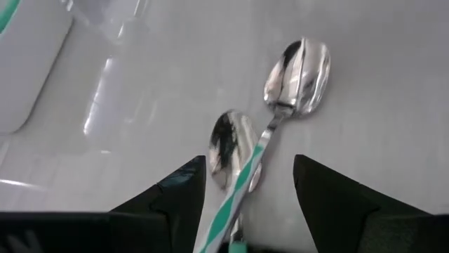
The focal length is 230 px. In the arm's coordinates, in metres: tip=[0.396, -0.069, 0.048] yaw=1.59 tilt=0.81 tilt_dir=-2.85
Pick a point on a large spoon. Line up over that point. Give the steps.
Large spoon: at (295, 85)
Where the gripper would land: (262, 185)
Gap right in the picture ≈ 0.030 m
Gap up in the picture ≈ 0.064 m
Picture right, in the arm's axes = (cos(yaw), sin(yaw)) = (cos(1.59), sin(1.59)) = (-0.019, 1.000)
Picture up, in the arm's axes = (-sin(yaw), cos(yaw)) = (-1.000, -0.019)
Move = gap right × picture right + gap up × picture up = 0.030 × (-0.019, 1.000) + 0.064 × (-1.000, -0.019) = (-0.065, 0.029) m
Goal = tip + move = (0.396, -0.069) + (-0.065, 0.029) = (0.331, -0.040) m
Length of the move = √((-0.065)² + 0.029²) = 0.071 m
Lined up to begin with (within 0.02 m)? 0.071 ≥ 0.02, so no
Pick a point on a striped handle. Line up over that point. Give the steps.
Striped handle: at (225, 216)
Where the gripper would land: (262, 185)
Gap right in the picture ≈ -0.023 m
Gap up in the picture ≈ -0.020 m
Picture right, in the arm's axes = (cos(yaw), sin(yaw)) = (cos(1.59), sin(1.59)) = (-0.019, 1.000)
Picture up, in the arm's axes = (-sin(yaw), cos(yaw)) = (-1.000, -0.019)
Move = gap right × picture right + gap up × picture up = -0.023 × (-0.019, 1.000) + (-0.020) × (-1.000, -0.019) = (0.020, -0.023) m
Goal = tip + move = (0.396, -0.069) + (0.020, -0.023) = (0.416, -0.092) m
Length of the move = √(0.020² + (-0.023)²) = 0.030 m
Lined up to begin with (within 0.02 m)? 0.030 ≥ 0.02, so no
